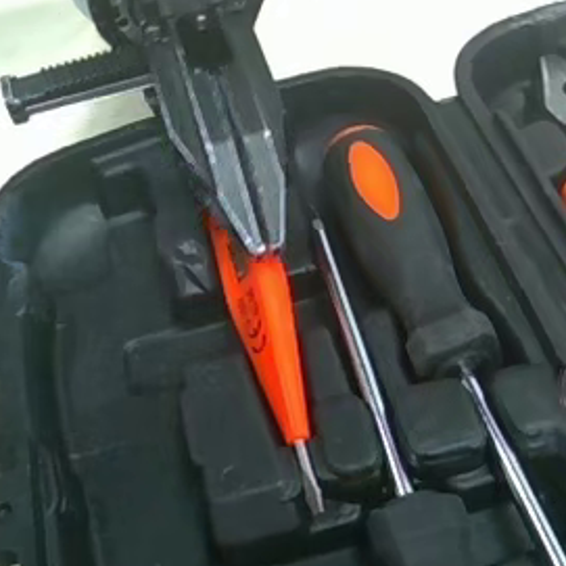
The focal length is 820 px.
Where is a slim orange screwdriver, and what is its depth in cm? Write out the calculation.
Pixel: (257, 293)
Edge pixels: (247, 256), (320, 511)
Span in the image = √((320 - 247)² + (511 - 256)²) = 265 px
Real span ≈ 7.1 cm
Distance from the camera = focal length × real span / span in the image = 820 × 7.1 / 265 = 22.0 cm
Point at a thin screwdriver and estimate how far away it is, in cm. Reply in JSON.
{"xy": [383, 205], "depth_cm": 22.8}
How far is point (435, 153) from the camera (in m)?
0.238
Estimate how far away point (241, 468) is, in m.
0.196
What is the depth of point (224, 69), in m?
0.229
